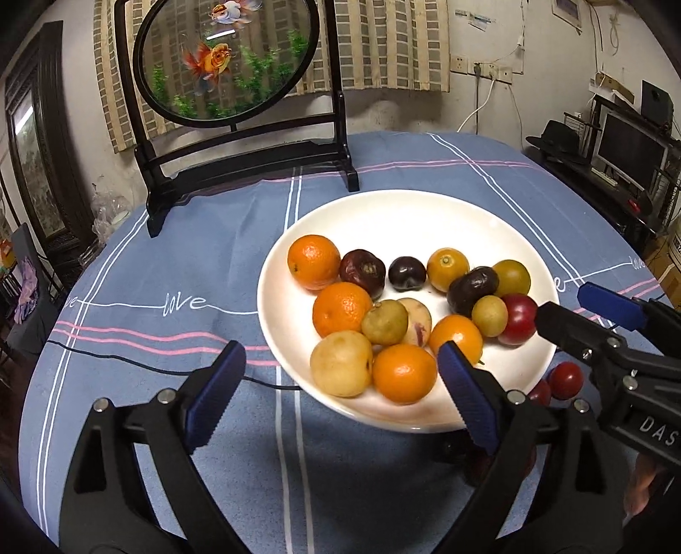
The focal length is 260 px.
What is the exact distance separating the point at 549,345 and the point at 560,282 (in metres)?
0.117

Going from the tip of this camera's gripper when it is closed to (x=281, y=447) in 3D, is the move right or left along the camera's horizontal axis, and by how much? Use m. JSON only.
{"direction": "left", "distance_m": 0.037}

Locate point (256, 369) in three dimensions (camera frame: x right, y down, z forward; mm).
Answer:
(-63, 74, 180)

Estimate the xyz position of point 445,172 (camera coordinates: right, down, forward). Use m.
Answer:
(0.170, -0.158, 0.378)

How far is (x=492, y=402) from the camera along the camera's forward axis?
0.066 metres

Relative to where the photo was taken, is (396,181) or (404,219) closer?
(404,219)

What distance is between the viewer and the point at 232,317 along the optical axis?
0.219m

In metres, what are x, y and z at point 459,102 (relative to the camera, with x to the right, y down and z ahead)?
(0.507, -0.714, 0.863)

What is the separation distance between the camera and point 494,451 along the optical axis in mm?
53

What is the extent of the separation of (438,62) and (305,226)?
893 millimetres

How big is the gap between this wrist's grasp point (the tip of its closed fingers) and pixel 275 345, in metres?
0.051

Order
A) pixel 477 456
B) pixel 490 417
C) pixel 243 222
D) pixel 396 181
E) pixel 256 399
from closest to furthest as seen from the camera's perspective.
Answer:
pixel 490 417 → pixel 477 456 → pixel 256 399 → pixel 243 222 → pixel 396 181

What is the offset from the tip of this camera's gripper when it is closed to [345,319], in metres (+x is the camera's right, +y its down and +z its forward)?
(0.004, -0.004, 0.032)

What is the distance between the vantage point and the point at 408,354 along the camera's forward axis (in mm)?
139

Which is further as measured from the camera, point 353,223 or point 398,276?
point 353,223

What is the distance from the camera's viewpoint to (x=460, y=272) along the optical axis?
0.187 meters

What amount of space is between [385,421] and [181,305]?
0.667ft

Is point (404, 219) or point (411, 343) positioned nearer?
point (411, 343)

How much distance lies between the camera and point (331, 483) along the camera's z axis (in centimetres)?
11.9

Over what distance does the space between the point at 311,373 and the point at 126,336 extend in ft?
0.684

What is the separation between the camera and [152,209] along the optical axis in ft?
1.130

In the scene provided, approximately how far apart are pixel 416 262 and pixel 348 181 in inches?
8.43

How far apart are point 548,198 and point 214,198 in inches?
21.79

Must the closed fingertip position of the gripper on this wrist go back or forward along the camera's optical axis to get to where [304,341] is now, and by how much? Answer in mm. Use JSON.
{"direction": "forward", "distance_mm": 55}

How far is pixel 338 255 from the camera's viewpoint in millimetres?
211

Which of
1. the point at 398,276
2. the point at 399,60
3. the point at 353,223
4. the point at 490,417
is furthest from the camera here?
the point at 399,60

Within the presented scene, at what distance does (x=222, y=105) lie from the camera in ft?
1.036
